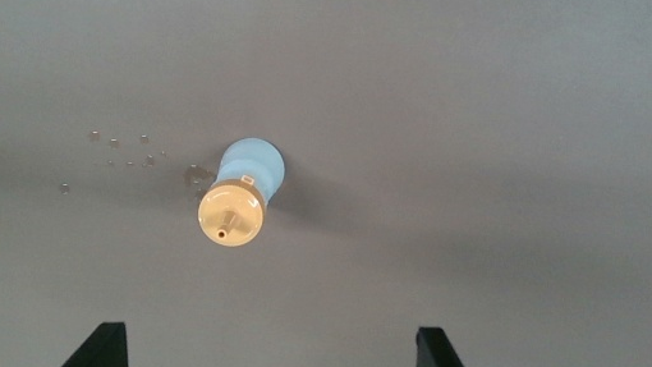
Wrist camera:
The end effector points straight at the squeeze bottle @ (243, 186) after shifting 4.0 cm to the left and 0.8 cm up.
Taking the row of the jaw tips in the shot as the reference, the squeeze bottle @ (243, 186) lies above it.
